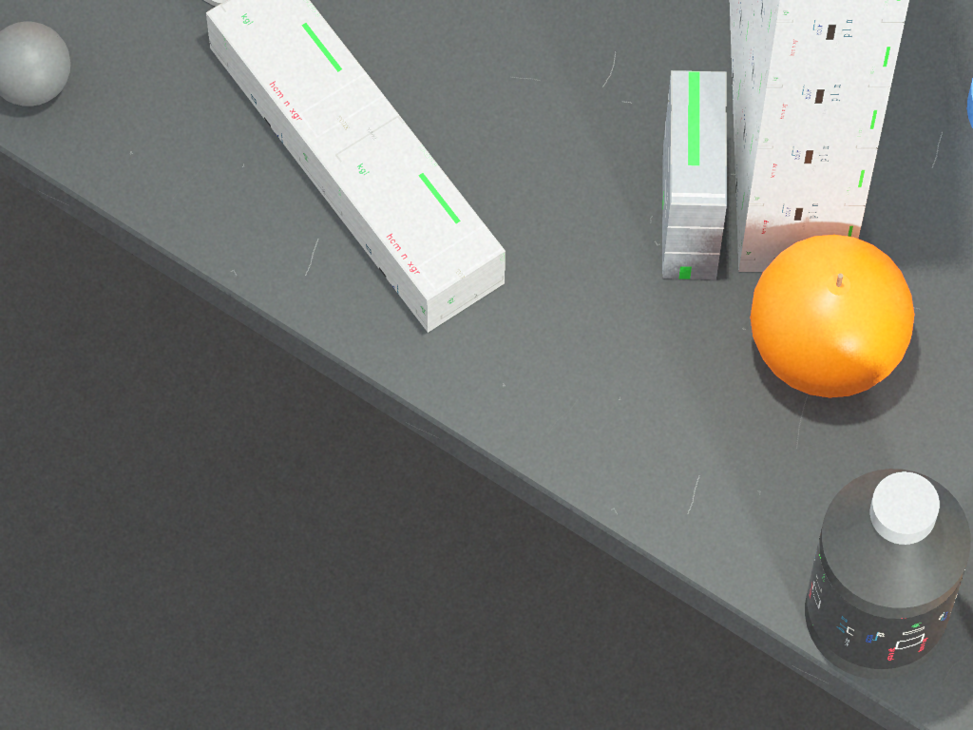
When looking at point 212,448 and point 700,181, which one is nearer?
point 700,181

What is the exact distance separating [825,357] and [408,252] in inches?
8.34

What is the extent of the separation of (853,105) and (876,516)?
0.628ft

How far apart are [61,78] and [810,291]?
0.397 metres

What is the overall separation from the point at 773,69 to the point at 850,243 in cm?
15.9

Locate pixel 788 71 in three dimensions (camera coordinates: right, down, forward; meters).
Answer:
(0.136, -0.132, 1.806)

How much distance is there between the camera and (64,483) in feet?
8.659

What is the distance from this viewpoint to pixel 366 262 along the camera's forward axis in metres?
2.003

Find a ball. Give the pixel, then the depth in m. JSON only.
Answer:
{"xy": [32, 64], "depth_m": 2.002}

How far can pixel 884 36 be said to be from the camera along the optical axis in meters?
1.775

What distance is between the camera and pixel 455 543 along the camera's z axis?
2624 mm

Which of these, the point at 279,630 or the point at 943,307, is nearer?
the point at 943,307

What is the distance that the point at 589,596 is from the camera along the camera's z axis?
8.562 ft

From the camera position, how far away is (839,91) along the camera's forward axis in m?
1.824

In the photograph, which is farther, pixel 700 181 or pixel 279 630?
pixel 279 630

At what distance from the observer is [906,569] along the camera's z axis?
1816mm

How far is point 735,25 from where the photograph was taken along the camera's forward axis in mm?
2017

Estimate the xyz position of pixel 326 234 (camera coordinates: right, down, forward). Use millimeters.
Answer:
(-80, -66, 2009)

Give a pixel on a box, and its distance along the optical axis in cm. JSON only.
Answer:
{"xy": [359, 154], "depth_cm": 198.3}
